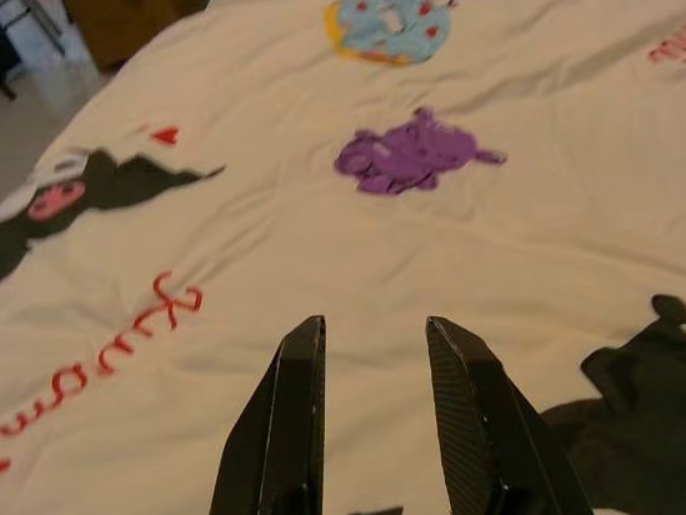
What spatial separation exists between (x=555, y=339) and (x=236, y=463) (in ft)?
0.694

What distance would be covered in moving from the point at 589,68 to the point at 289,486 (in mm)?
442

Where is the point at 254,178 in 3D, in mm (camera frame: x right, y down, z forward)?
(-61, -55, 360)

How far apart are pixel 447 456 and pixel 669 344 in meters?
0.198

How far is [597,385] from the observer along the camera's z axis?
0.737 feet

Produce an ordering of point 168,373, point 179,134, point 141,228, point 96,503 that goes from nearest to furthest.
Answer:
point 96,503 < point 168,373 < point 141,228 < point 179,134

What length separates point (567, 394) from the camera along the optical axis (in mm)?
223

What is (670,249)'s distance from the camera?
283 millimetres

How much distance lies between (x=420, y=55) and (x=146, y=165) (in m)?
0.250

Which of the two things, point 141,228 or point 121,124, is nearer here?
point 141,228

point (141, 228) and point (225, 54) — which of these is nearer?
point (141, 228)

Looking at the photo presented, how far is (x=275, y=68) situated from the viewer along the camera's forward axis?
0.469m

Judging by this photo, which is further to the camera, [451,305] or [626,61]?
[626,61]

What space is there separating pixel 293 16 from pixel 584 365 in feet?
1.425

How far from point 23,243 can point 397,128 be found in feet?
0.900

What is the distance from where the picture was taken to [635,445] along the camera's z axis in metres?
0.203

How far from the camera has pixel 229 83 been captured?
1.506ft

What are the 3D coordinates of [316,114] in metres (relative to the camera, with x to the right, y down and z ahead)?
(-0.020, -0.114, 0.414)

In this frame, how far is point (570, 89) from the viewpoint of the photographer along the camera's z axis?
403 mm

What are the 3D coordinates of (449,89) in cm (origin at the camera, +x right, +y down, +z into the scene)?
(8.8, -13.7, 42.3)

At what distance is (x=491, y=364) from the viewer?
8.7 cm

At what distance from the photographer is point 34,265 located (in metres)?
0.314

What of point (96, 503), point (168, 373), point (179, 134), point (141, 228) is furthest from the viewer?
point (179, 134)
